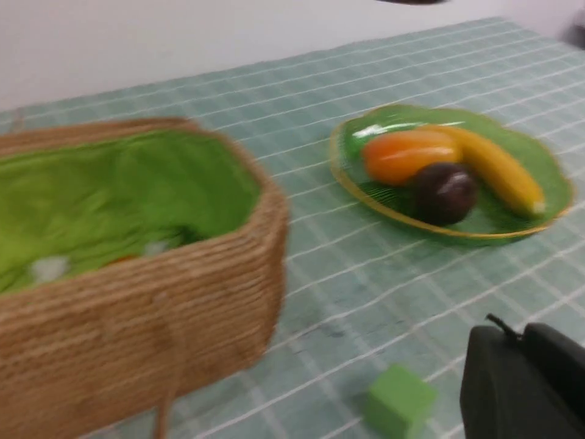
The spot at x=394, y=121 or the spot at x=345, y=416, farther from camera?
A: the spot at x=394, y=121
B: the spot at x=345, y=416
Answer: A: the spot at x=394, y=121
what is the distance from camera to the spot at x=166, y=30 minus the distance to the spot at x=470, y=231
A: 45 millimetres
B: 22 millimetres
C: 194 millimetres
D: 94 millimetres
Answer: C: 194 millimetres
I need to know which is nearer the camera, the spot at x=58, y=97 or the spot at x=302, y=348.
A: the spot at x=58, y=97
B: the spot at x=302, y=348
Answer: B: the spot at x=302, y=348
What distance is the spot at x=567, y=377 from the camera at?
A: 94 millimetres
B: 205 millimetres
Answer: A: 94 millimetres
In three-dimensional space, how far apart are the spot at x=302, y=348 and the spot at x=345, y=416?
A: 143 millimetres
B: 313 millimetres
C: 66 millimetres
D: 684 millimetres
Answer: C: 66 millimetres
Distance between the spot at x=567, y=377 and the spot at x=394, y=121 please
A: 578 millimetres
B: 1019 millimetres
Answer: A: 578 millimetres
